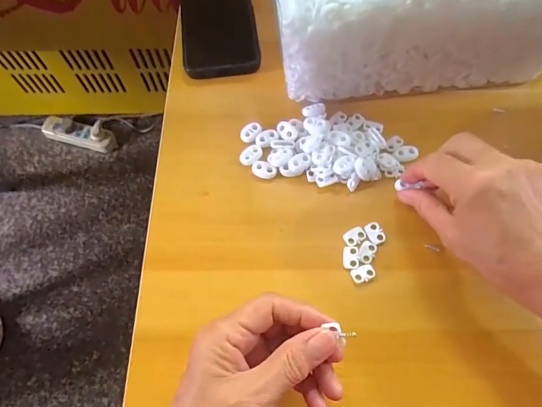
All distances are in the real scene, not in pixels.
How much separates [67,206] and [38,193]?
8.8 cm

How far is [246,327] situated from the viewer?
228 mm

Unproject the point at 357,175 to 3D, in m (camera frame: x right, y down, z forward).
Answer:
(0.076, -0.024, 0.332)

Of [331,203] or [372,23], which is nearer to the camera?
[372,23]

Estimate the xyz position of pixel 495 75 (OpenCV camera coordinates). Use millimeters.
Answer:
(216, -123, 362)

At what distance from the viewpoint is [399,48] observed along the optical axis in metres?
0.314

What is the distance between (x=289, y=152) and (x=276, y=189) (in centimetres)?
3.6

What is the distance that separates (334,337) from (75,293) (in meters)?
0.772

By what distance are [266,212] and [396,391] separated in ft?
0.556

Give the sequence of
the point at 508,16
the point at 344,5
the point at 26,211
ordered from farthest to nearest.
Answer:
the point at 26,211 > the point at 508,16 > the point at 344,5

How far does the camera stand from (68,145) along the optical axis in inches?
38.33

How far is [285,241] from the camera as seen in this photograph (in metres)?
0.320

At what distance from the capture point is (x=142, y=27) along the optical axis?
2.503 ft

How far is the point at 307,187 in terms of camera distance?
33.7cm

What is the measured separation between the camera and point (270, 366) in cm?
22.0

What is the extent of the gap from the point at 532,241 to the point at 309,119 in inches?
7.81

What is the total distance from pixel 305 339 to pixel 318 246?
0.329ft

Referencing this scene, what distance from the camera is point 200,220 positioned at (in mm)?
327

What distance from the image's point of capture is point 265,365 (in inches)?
8.67

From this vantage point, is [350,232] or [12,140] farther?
[12,140]

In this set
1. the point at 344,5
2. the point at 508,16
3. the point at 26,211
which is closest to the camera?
the point at 344,5

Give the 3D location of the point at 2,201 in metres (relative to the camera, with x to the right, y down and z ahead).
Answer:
(-0.654, -0.004, 0.917)

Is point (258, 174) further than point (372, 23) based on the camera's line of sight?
Yes
